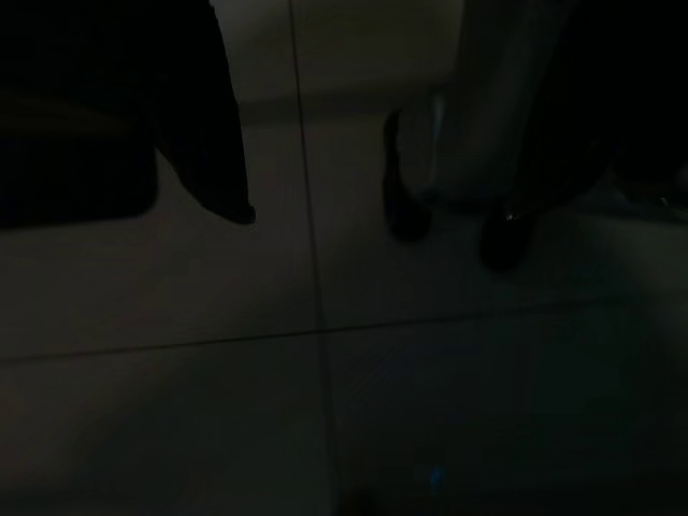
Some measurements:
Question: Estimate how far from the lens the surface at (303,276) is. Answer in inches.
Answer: 24.4

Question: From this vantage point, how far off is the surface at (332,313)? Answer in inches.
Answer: 24.4

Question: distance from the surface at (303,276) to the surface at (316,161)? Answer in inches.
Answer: 6.6

